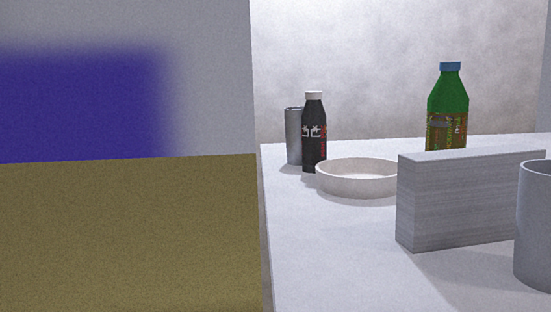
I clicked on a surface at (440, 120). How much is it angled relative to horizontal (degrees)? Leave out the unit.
90

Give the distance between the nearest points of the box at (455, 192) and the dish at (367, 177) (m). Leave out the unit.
0.128

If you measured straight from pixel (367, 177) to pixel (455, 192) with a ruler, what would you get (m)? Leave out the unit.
0.173

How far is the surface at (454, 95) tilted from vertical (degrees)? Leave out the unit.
25

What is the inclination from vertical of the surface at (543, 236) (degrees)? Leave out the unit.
1

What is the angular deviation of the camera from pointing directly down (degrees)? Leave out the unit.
77

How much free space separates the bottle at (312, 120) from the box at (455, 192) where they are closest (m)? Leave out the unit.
0.291

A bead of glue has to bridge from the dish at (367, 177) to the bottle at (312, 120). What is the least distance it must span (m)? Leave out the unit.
0.031

